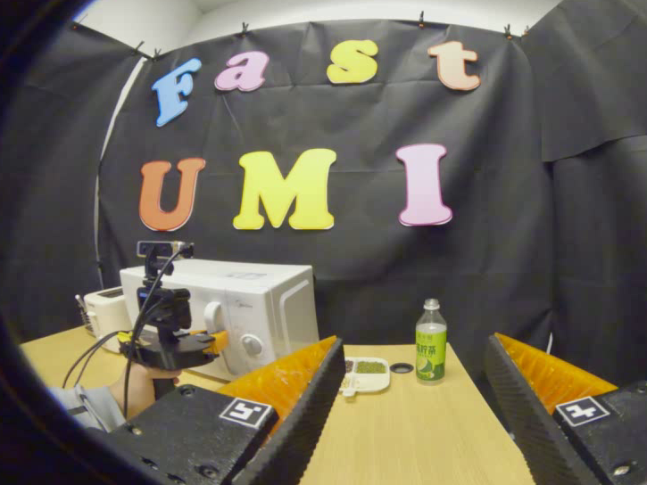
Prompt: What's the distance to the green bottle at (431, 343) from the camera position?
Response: about 49 centimeters

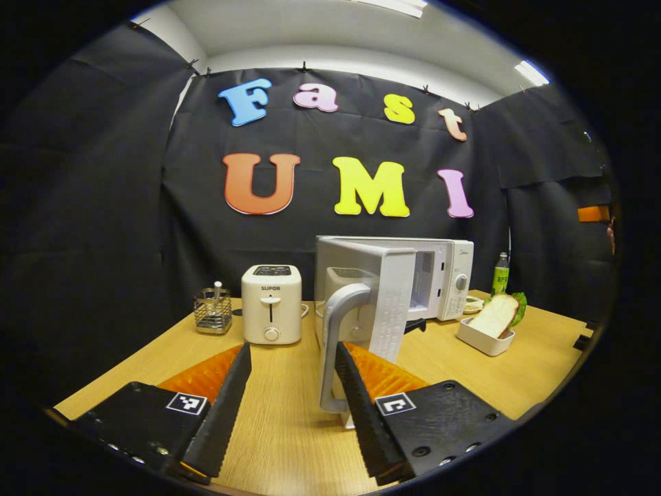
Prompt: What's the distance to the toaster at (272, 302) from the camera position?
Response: about 36 centimeters

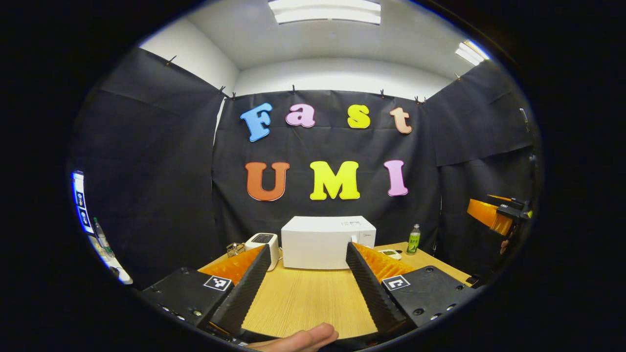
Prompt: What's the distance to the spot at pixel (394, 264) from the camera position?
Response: about 9 centimeters

